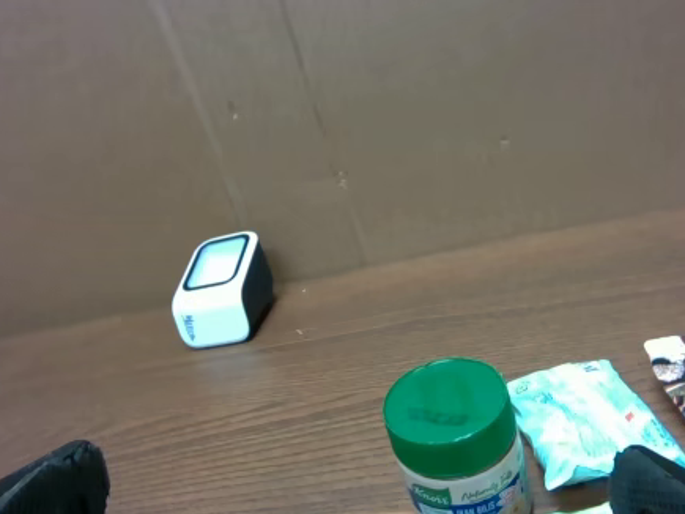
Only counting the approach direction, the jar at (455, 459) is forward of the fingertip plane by 11.2 cm.
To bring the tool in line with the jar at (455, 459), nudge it right.
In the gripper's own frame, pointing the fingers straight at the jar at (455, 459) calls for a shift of 4.0 cm to the right and 10.4 cm down.
